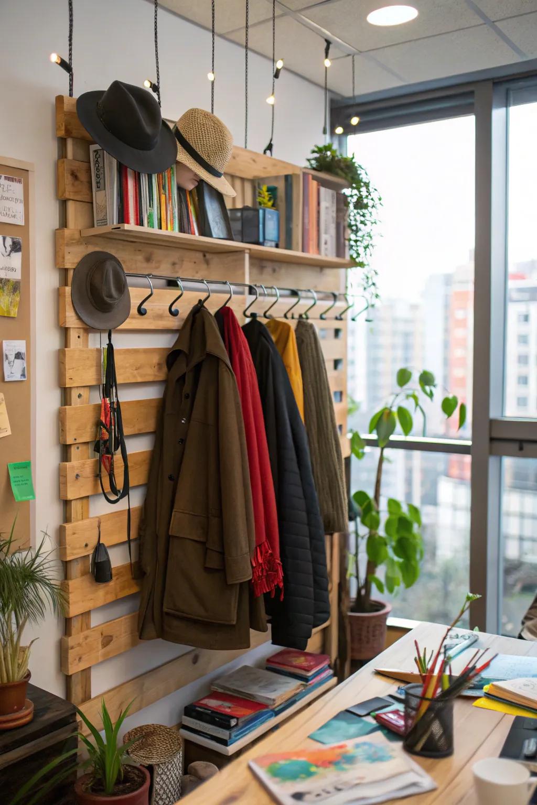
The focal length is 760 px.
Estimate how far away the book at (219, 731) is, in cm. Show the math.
Edges: (181, 723), (273, 718)
True span ≈ 32.6 cm
Apparent span = √((273 − 181)² + (723 − 718)²) = 92 px
Distance = focal length × true span / apparent span = 760 × 32.6 / 92 = 269.3 cm
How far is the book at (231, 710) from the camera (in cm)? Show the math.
Edges: (183, 715), (268, 709)
True span ≈ 30.4 cm
Apparent span = √((268 − 183)² + (715 − 709)²) = 85 px
Distance = focal length × true span / apparent span = 760 × 30.4 / 85 = 271.8 cm
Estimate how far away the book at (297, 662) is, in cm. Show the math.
Edges: (267, 658), (328, 668)
True span ≈ 25.6 cm
Apparent span = √((328 − 267)² + (668 − 658)²) = 62 px
Distance = focal length × true span / apparent span = 760 × 25.6 / 62 = 313.8 cm
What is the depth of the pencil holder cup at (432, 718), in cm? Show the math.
Edges: (419, 684), (419, 755)
True span ≈ 14.4 cm
Apparent span = 755 − 684 = 71 px
Distance = focal length × true span / apparent span = 760 × 14.4 / 71 = 154.1 cm
